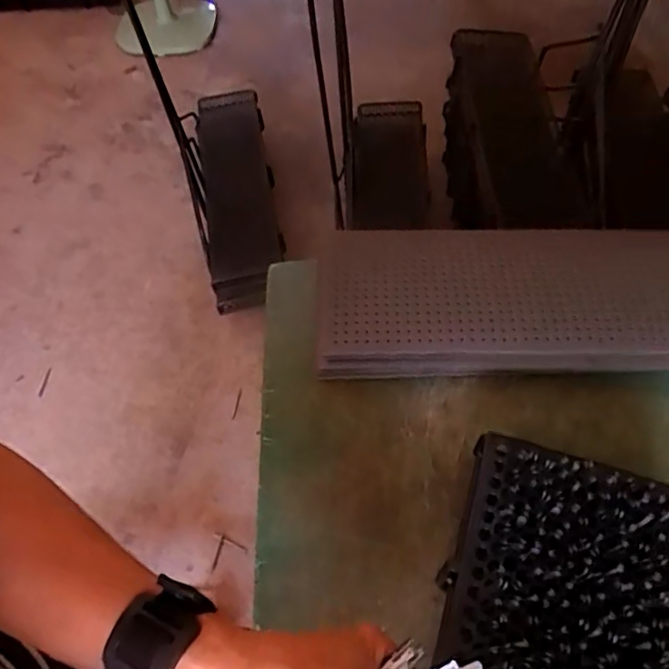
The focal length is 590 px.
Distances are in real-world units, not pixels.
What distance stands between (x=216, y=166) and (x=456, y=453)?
1.020m

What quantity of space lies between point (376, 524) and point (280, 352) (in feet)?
0.550

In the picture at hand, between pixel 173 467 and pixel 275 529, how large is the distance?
703mm

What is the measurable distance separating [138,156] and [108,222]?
0.720ft

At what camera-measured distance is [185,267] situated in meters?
1.291

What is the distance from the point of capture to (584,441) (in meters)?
0.467

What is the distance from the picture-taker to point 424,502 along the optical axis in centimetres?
44.0

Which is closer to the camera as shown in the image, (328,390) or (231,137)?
(328,390)

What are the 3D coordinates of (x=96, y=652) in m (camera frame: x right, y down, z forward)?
(-0.112, 0.149, 0.277)

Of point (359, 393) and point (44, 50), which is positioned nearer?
point (359, 393)

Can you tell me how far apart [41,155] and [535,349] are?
1.389 meters

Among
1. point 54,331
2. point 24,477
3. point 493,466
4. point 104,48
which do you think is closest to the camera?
point 24,477

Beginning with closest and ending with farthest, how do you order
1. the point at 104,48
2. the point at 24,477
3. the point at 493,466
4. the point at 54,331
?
the point at 24,477
the point at 493,466
the point at 54,331
the point at 104,48

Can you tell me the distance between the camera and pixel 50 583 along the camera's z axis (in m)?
0.286

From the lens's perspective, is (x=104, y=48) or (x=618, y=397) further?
(x=104, y=48)

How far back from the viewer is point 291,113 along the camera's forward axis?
1466 millimetres

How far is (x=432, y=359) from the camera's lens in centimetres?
48.4

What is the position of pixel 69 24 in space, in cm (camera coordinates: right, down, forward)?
(-76.3, -89.4, 172.6)

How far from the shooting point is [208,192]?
4.208 ft

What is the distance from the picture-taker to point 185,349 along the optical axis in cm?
120.5

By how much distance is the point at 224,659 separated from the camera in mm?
258

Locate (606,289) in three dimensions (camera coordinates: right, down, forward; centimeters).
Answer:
(22.6, -3.8, 48.5)

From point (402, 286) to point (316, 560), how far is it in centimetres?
23.1
